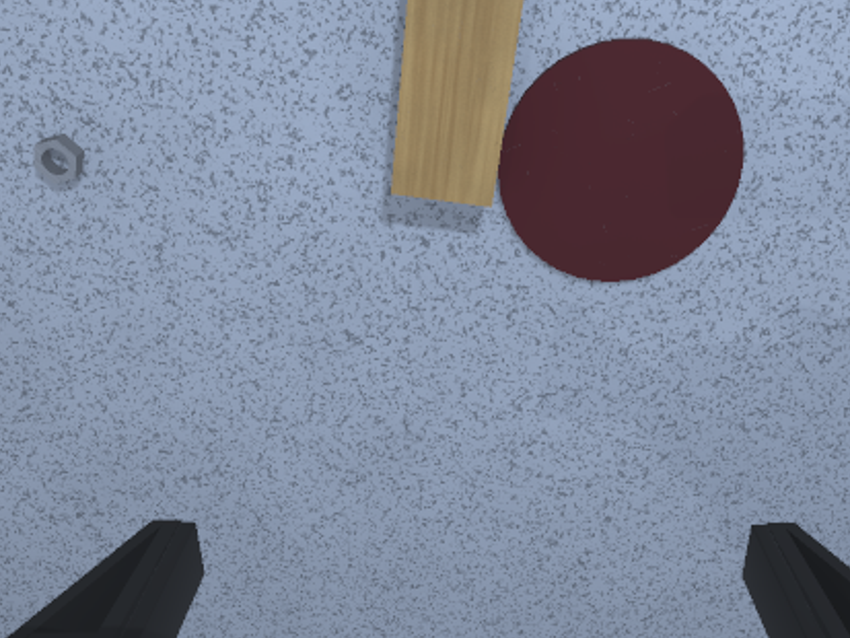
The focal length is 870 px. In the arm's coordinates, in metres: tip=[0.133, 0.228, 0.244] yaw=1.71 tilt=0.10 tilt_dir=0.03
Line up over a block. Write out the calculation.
Block: at (457, 58)
Spot straight below the gripper: (482, 64)
Gap right in the picture ~ -0.009 m
Gap up in the picture ~ 0.001 m
Picture right, in the arm's axes = (cos(yaw), sin(yaw)) = (cos(1.71), sin(1.71)) = (-0.139, 0.990)
Picture up, in the arm's axes = (-sin(yaw), cos(yaw)) = (-0.990, -0.139)
Move = gap right * picture right + gap up * picture up = -0.009 * (-0.139, 0.990) + 0.001 * (-0.990, -0.139) = (0.000, -0.009) m
New position = tip + move = (0.133, 0.228) + (0.000, -0.009) = (0.133, 0.219) m
Length of the move = sqrt(0.000**2 + (-0.009)**2) = 0.009 m
Lined up before moving (within 0.02 m)? 0.009 < 0.02, so yes
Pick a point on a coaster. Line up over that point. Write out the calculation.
Coaster: at (620, 159)
Spot straight below the gripper: (482, 64)
Gap right in the picture ~ 0.055 m
Gap up in the picture ~ -0.040 m
Picture right, in the arm's axes = (cos(yaw), sin(yaw)) = (cos(1.71), sin(1.71)) = (-0.139, 0.990)
Picture up, in the arm's axes = (-sin(yaw), cos(yaw)) = (-0.990, -0.139)
Move = gap right * picture right + gap up * picture up = 0.055 * (-0.139, 0.990) + (-0.040) * (-0.990, -0.139) = (0.032, 0.060) m
New position = tip + move = (0.133, 0.228) + (0.032, 0.060) = (0.165, 0.288) m
Length of the move = sqrt(0.032**2 + 0.060**2) = 0.068 m
Lined up before moving (within 0.02 m)? 0.068 >= 0.02, so no
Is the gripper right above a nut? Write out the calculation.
Nut: at (48, 163)
Spot straight below the gripper: (482, 64)
Gap right in the picture ~ -0.174 m
Gap up in the picture ~ -0.043 m
Picture right, in the arm's axes = (cos(yaw), sin(yaw)) = (cos(1.71), sin(1.71)) = (-0.139, 0.990)
Picture up, in the arm's axes = (-sin(yaw), cos(yaw)) = (-0.990, -0.139)
Move = gap right * picture right + gap up * picture up = -0.174 * (-0.139, 0.990) + (-0.043) * (-0.990, -0.139) = (0.067, -0.166) m
New position = tip + move = (0.133, 0.228) + (0.067, -0.166) = (0.200, 0.062) m
Length of the move = sqrt(0.067**2 + (-0.166)**2) = 0.179 m
Lined up (within 0.02 m)? 0.179 >= 0.02, so no
